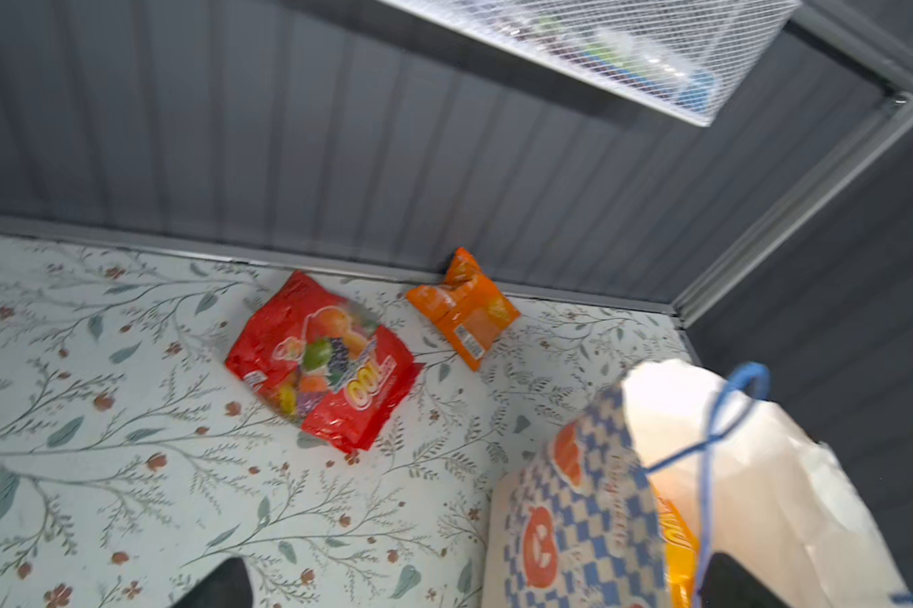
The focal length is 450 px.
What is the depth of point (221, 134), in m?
0.480
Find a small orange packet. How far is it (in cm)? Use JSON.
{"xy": [468, 309], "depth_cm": 61.1}
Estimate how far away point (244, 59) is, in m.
0.431
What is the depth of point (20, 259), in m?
0.459
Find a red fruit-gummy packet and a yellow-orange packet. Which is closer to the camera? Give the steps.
Red fruit-gummy packet: pixel (319, 360), depth ~ 46.2 cm
Yellow-orange packet: pixel (679, 539), depth ~ 37.6 cm
Compare the depths: 37.6 < 46.2
Answer: yellow-orange packet
